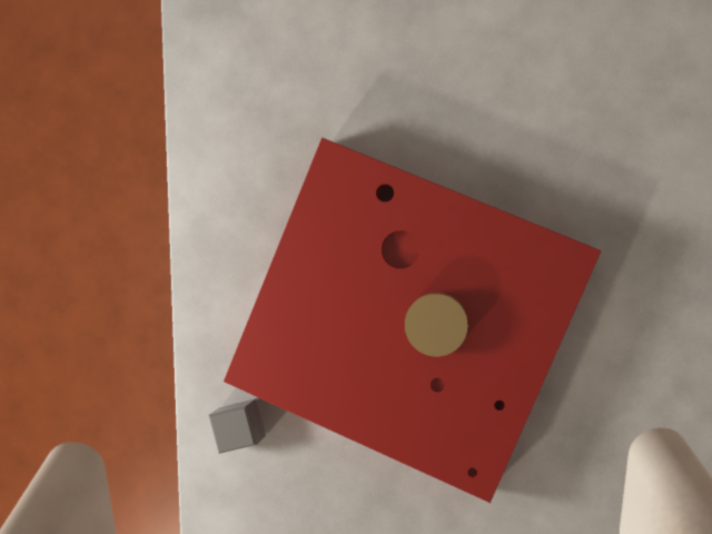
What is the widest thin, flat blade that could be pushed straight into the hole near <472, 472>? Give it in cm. 0.6 cm.
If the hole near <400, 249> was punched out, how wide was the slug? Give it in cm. 2.5 cm.
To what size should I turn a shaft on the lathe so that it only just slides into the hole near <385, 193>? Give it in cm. 1.2 cm.
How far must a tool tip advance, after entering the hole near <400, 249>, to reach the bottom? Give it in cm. 0.6 cm.
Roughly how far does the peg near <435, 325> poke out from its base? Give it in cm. 1.6 cm.
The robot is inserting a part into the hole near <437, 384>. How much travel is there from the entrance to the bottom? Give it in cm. 0.3 cm.
